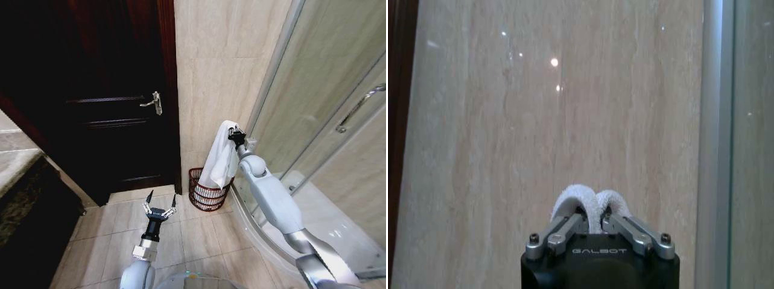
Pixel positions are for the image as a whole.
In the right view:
**Looking at this photo, what's the depth of the beige wall tiles seen at (539, 120) in cm? Tell me briefly.**
Its depth is about 30.7 cm.

**Give the depth of the surface at (440, 97) relative to the camera. I need it in cm. Tell me briefly.**
Looks like 30.0 cm.

**depth from camera for the surface at (412, 93)
I need it in cm. Tell me briefly.**
Looks like 29.6 cm.

**what depth is the surface at (500, 97) at
I need it in cm. Tell me briefly.**
The surface at (500, 97) sits about 30.6 cm away.

